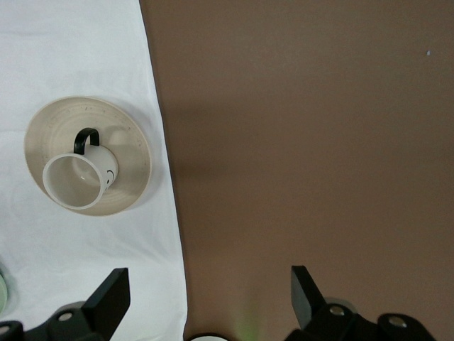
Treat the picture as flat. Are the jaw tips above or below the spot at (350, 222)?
Below.
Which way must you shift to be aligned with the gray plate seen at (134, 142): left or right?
Left.
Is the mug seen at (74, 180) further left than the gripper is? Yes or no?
Yes.
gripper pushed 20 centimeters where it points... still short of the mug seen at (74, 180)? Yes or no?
Yes.
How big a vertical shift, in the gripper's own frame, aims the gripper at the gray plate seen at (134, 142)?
Up by 7.3 centimeters.
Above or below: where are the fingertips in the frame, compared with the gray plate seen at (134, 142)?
Below.
